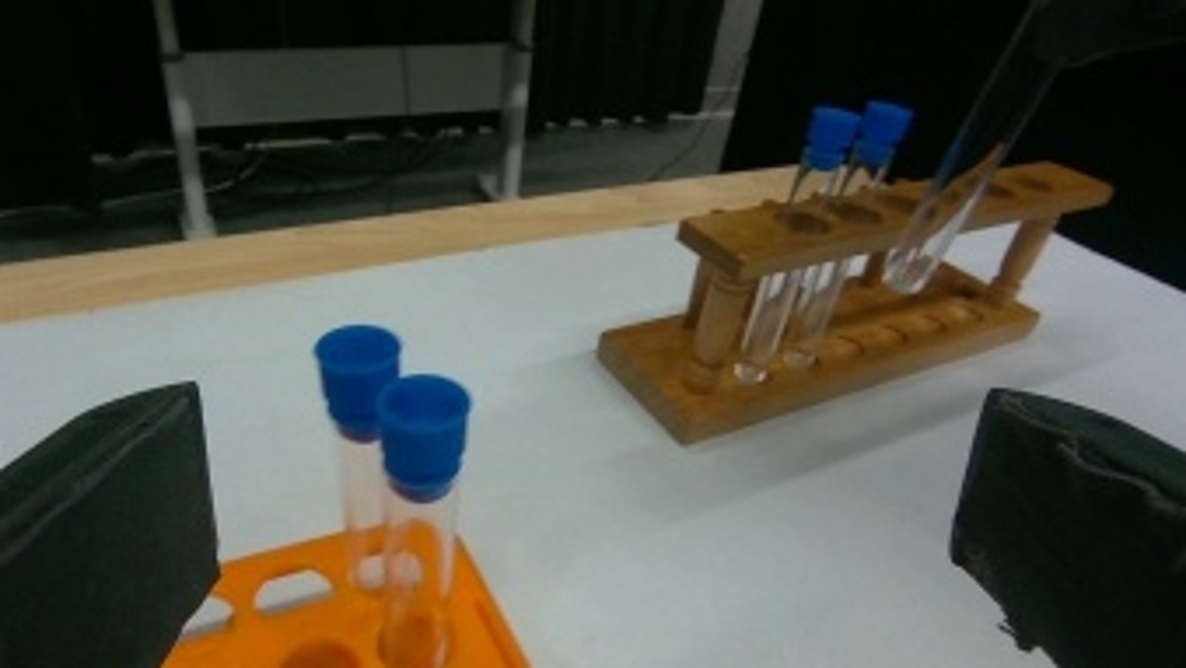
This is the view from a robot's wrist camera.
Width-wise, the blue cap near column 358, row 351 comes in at 0.012 metres.
